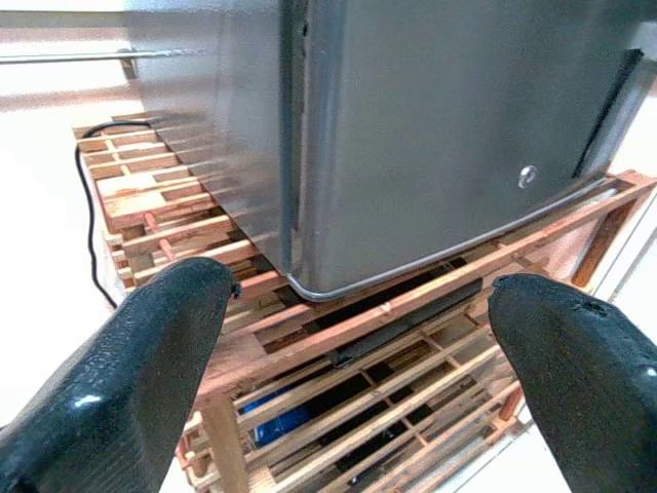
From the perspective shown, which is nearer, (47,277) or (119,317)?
(119,317)

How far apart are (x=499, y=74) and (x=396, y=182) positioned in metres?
0.10

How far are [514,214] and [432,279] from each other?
0.10 meters

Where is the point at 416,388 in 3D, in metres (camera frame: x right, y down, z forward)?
(0.105, 0.175, 0.488)

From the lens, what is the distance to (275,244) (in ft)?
0.95

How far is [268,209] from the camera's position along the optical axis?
28.2cm

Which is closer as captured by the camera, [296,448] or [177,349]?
[177,349]

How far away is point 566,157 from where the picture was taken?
382 mm

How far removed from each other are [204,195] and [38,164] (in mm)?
307

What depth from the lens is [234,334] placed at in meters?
0.27

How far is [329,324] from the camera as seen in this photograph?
300mm

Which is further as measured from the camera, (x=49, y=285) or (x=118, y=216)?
(x=49, y=285)

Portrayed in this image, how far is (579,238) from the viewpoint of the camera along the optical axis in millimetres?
587

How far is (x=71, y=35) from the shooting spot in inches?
19.78

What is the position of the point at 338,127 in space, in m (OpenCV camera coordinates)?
(0.006, -0.059, 0.219)

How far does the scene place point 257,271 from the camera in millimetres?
349

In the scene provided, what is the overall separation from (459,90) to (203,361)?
0.23 m

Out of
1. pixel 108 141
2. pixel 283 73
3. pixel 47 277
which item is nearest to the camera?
pixel 283 73

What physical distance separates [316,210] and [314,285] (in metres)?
0.06

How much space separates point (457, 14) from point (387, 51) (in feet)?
0.16

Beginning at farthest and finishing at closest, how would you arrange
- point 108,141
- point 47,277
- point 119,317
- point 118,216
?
point 47,277 → point 108,141 → point 118,216 → point 119,317

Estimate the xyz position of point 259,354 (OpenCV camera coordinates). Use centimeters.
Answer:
(-4.3, 7.2, 25.8)

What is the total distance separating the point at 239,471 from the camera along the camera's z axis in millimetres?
322
